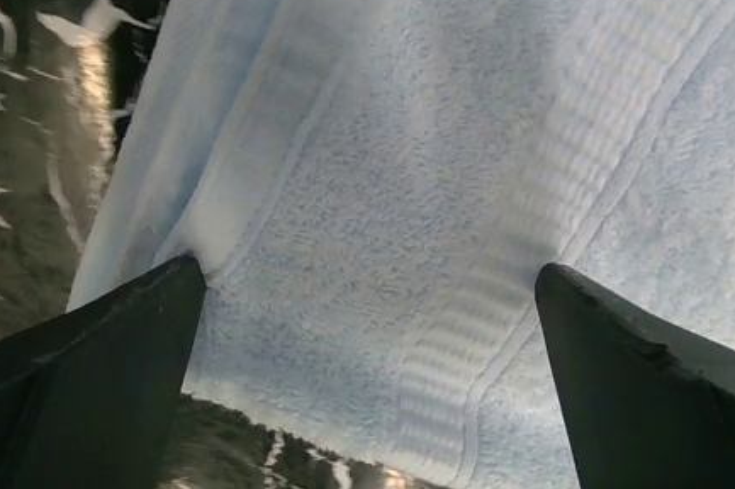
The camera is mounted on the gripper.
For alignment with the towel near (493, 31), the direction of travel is right.
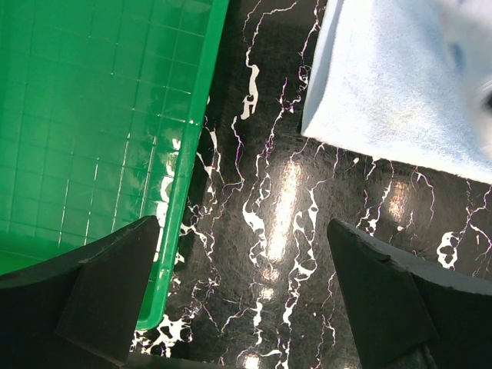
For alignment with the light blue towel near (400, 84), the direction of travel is right.
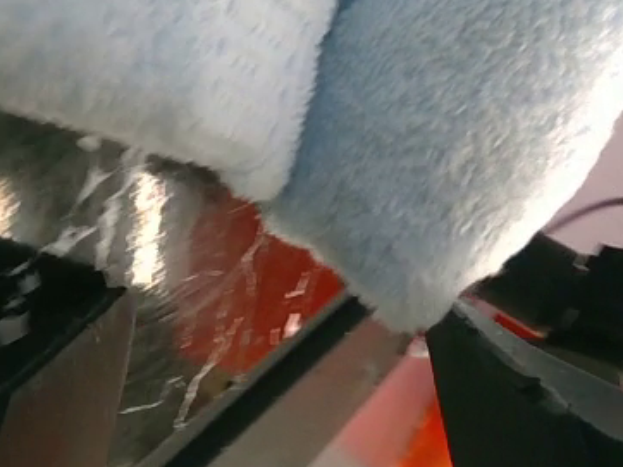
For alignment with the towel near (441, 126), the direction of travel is right.
